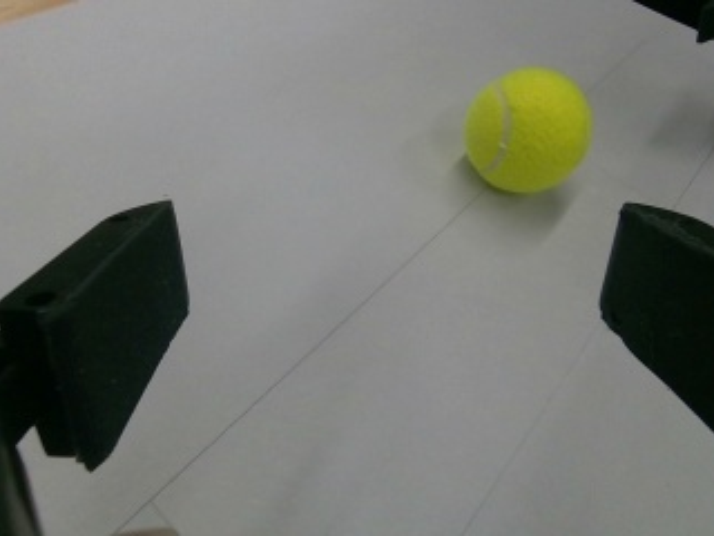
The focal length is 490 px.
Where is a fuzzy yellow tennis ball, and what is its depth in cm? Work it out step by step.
Position in the image: (529, 110)
Endpoints: (465, 129), (590, 129)
Size in the image = 590 - 465 = 125 px
Actual size ≈ 6.3 cm
Distance from the camera = focal length * actual size / size in the image = 490 * 6.3 / 125 = 24.7 cm
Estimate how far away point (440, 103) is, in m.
0.326
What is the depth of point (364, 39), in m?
0.355
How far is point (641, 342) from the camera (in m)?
0.085
